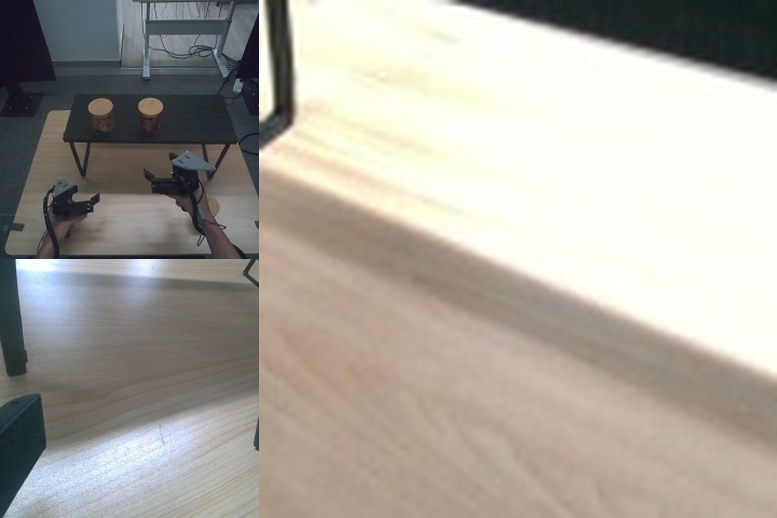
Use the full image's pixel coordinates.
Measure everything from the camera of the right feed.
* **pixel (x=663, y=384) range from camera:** 33 cm
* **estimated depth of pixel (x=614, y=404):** 32 cm
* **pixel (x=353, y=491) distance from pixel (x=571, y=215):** 14 cm
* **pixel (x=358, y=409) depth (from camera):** 31 cm
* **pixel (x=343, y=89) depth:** 46 cm
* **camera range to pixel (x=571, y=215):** 39 cm
